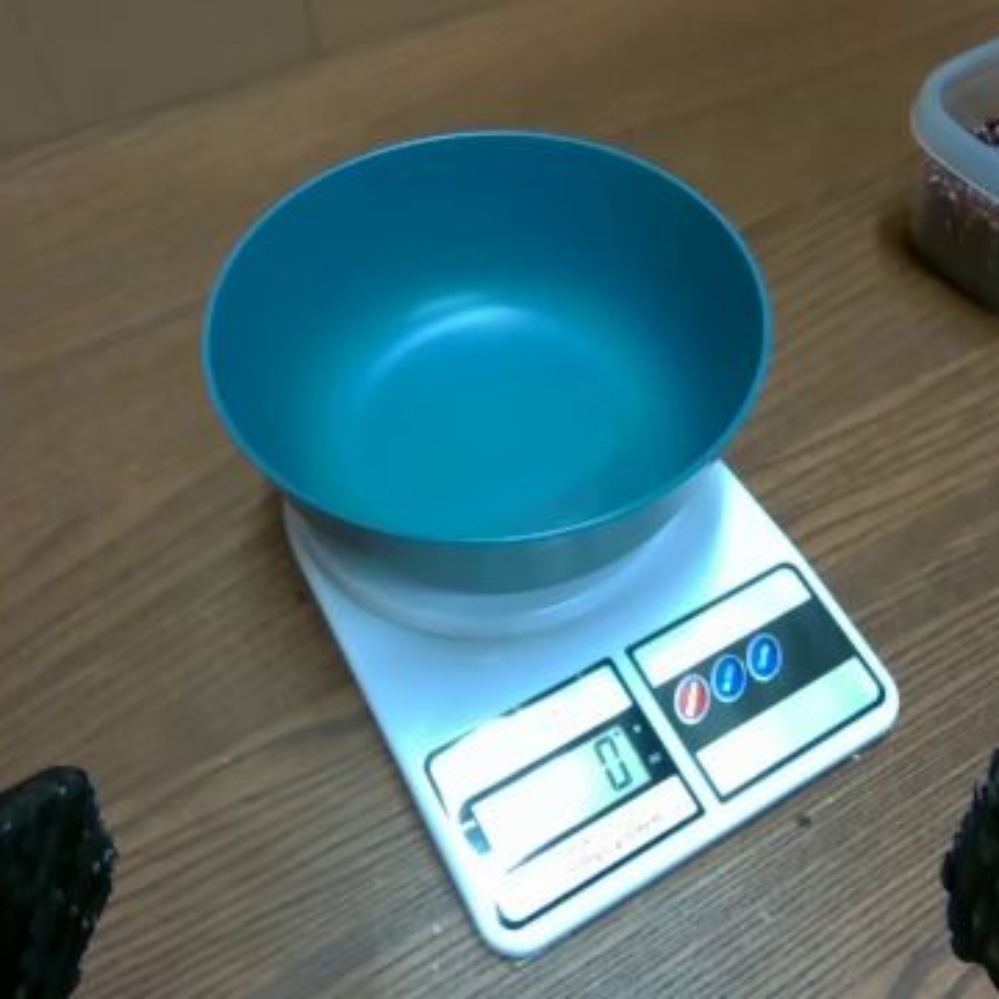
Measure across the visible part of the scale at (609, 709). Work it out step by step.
True size: about 15.3 cm
Edges: (387, 742), (789, 541)
Size in the image = sqrt((789 - 387)^2 + (742 - 541)^2) = 449 px
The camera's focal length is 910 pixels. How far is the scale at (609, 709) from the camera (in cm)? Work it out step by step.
Depth = focal length * true size / size in the image = 910 * 15.3 / 449 = 31.0 cm
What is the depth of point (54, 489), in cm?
35.9
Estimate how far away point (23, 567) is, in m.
0.339
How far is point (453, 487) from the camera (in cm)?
31.3
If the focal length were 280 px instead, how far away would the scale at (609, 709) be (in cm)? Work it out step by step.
Depth = focal length * true size / size in the image = 280 * 15.3 / 449 = 9.5 cm
